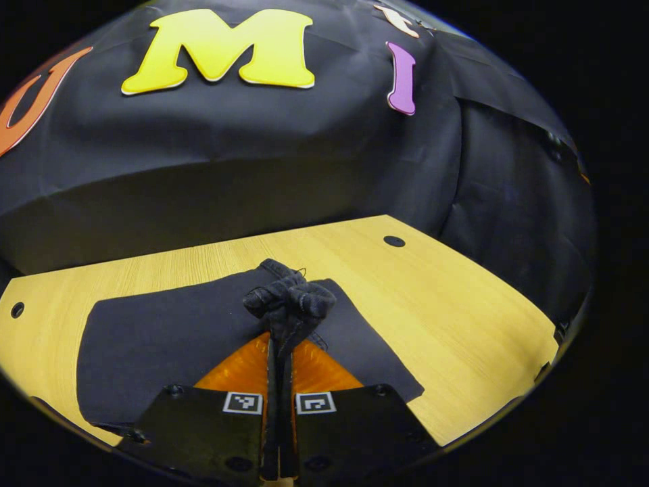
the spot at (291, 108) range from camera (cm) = 31.2
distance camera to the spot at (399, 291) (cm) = 34.4
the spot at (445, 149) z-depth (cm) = 61.2
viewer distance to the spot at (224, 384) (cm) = 7.4
